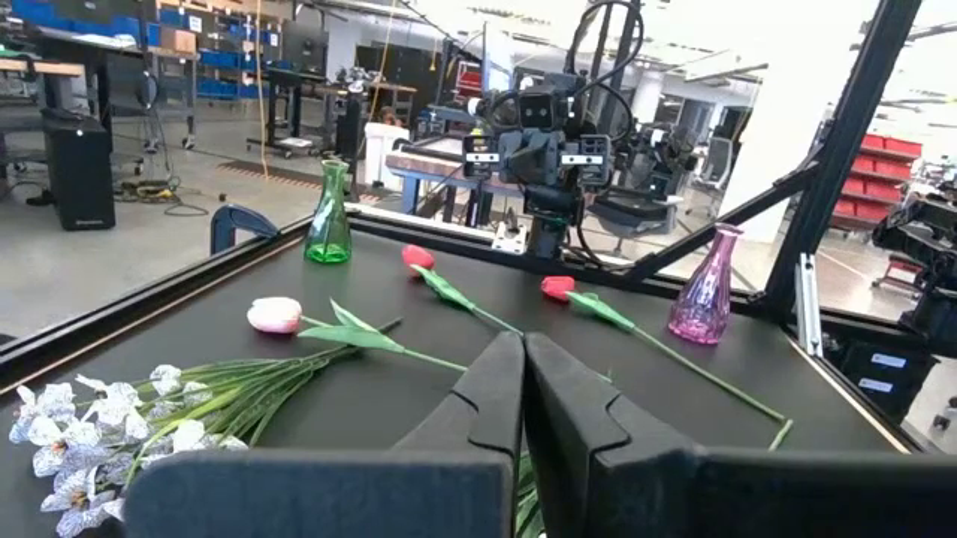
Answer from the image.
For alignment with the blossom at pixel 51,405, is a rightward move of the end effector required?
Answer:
no
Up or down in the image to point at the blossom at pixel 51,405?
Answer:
down
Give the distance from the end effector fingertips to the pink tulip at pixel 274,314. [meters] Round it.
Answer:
~0.39m
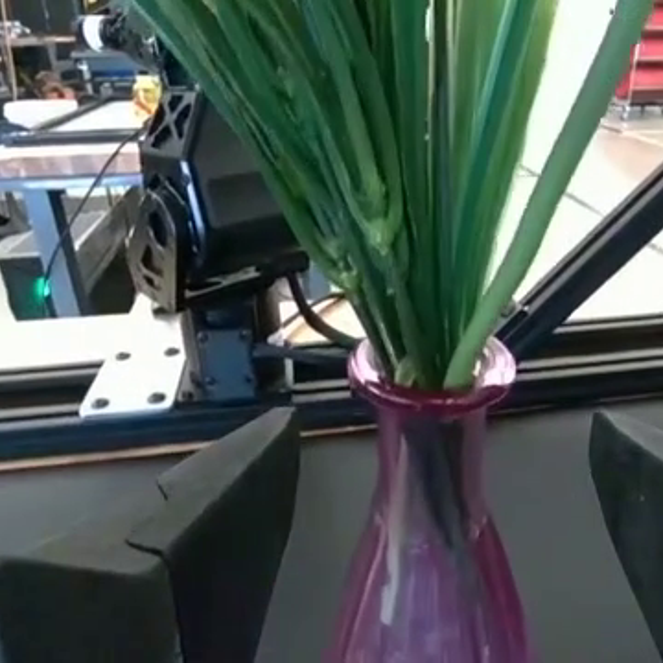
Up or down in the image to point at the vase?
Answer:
down
